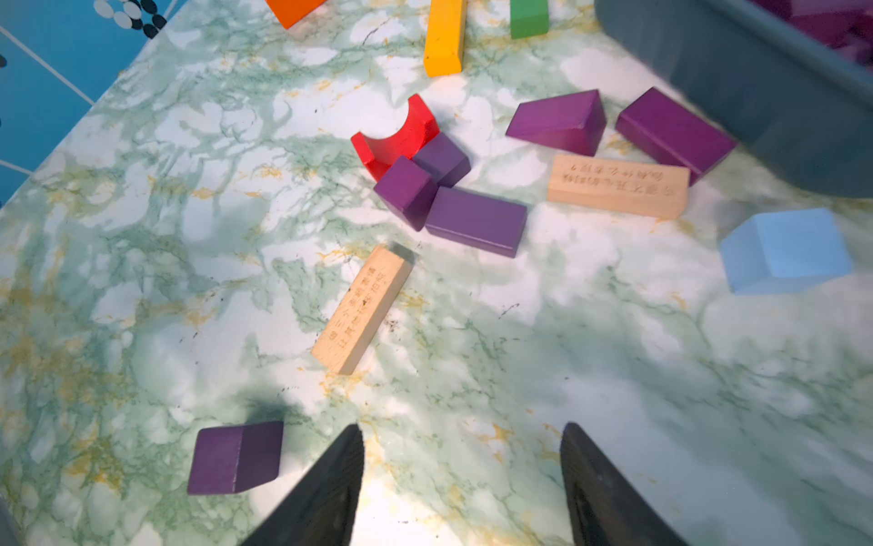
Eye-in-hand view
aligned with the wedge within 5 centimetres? no
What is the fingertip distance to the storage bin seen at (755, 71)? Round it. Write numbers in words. twenty-one centimetres
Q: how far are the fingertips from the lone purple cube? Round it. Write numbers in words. fourteen centimetres
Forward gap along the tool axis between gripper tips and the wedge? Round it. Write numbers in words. sixteen centimetres
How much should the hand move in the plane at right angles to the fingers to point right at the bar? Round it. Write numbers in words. thirteen centimetres to the right and seven centimetres up
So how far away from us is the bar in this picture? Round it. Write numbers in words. nineteen centimetres
